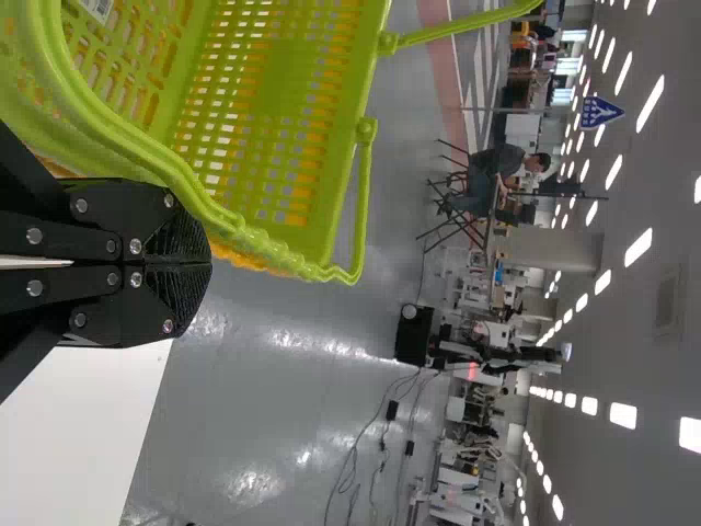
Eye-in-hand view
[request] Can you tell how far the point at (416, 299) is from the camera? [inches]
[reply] 193.4 in.
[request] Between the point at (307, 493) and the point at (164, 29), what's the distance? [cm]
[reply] 291.0 cm.
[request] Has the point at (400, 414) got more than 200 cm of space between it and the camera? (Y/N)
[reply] Y.
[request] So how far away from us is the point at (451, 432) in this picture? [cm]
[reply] 854.4 cm.
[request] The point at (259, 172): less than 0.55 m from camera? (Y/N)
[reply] Y.
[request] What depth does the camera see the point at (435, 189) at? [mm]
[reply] 4715 mm.
